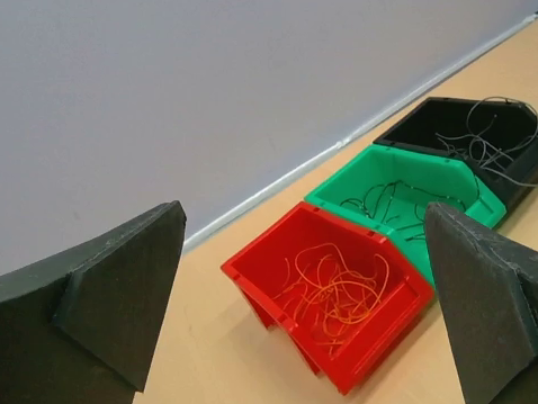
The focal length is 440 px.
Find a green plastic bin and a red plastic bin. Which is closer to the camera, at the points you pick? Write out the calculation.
Green plastic bin: pixel (353, 194), depth ≈ 54.7 cm
Red plastic bin: pixel (258, 272), depth ≈ 47.8 cm
Comparison: 47.8 < 54.7
Answer: red plastic bin
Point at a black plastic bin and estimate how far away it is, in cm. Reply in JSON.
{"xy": [509, 122], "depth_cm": 52.4}
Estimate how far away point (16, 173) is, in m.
0.56
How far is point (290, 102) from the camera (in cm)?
72.5
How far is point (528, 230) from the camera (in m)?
0.45
